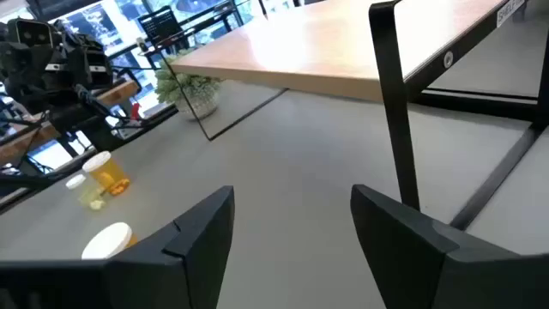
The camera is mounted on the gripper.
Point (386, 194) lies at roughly 10.5 inches from the camera.
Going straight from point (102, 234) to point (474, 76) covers 18.9 inches.
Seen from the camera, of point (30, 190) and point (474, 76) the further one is point (30, 190).
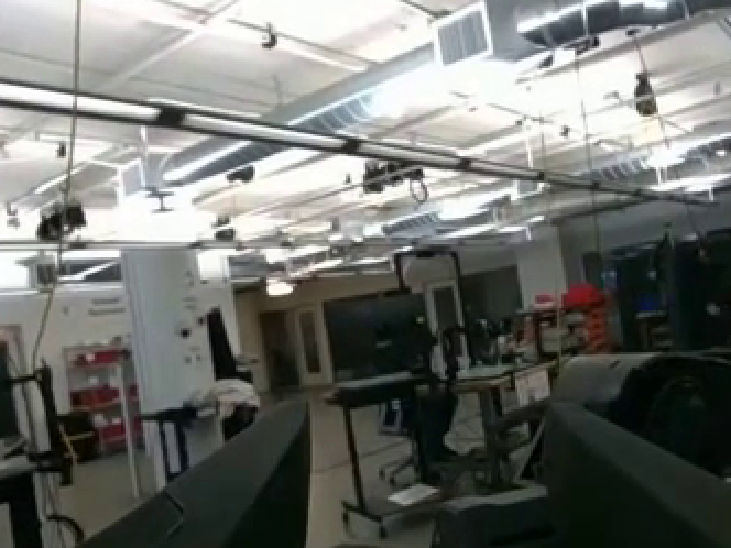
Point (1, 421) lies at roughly 117.5 inches from the camera.
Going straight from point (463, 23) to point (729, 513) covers 147.4 inches.
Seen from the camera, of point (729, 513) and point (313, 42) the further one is point (313, 42).
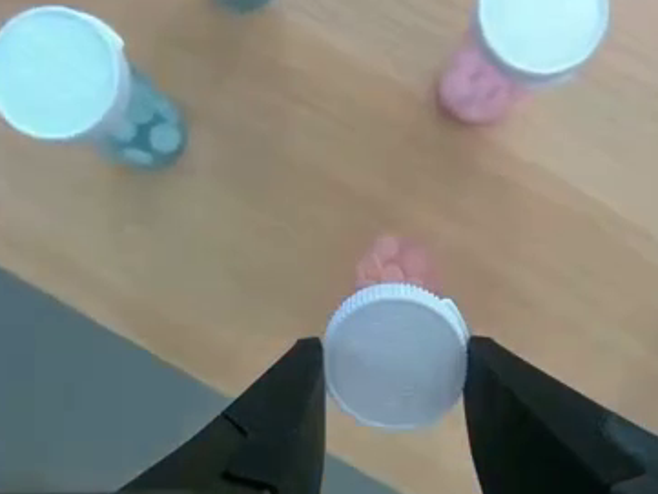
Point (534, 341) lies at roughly 7.1 inches from the camera.
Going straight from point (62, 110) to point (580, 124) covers 5.6 inches.
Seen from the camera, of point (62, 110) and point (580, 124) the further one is point (580, 124).
